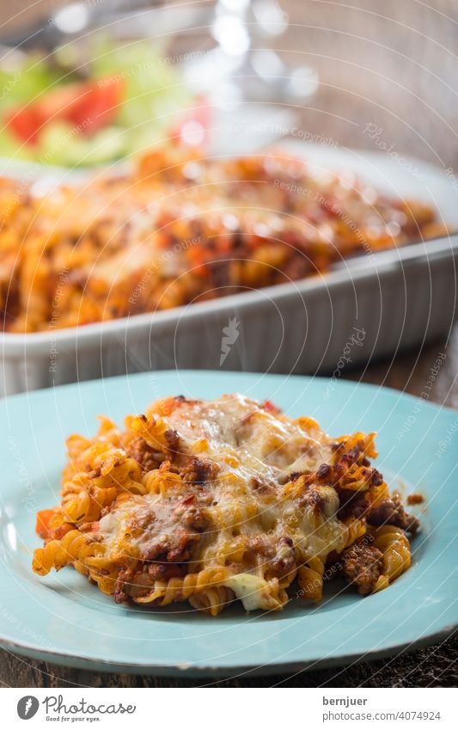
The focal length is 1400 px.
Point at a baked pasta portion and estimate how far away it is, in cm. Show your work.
Location: (223, 508)
Edge pixels: (43, 511), (417, 521)
Size in the image = sqrt((417 - 43)**2 + (521 - 511)**2) = 374 px
Real size ~ 16.0 cm
Distance from the camera = focal length * real size / size in the image = 1400 * 16.0 / 374 = 59.9 cm
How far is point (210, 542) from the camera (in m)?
0.58
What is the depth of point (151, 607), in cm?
57.8
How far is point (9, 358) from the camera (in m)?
0.83
